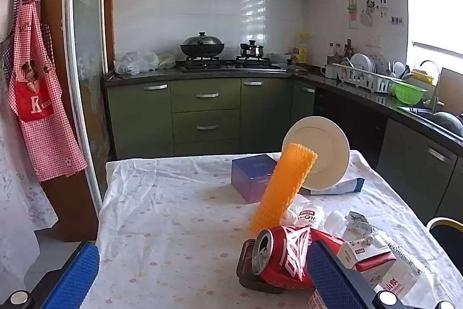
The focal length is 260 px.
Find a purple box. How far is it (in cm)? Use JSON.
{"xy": [251, 175], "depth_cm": 43.1}
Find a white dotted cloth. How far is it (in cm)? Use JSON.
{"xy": [160, 274], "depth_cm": 31.3}
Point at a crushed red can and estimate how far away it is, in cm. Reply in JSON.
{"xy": [284, 257], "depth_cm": 24.3}
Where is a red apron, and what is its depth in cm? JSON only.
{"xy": [36, 96], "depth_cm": 82.0}
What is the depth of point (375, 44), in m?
1.296
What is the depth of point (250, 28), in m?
1.869
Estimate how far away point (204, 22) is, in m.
1.791
